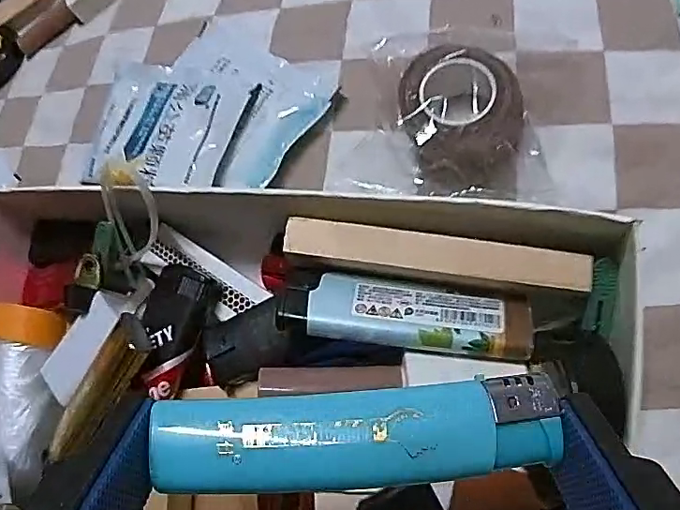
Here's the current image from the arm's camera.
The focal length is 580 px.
To grasp the light blue lighter at [459, 429], what opening width is needed, in cm? Answer in JSON.

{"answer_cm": 1.9}

Tell me how far into the scene the light blue lighter at [459, 429] sits, measured from the camera. [cm] Answer in JSON.

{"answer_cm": 10.4}

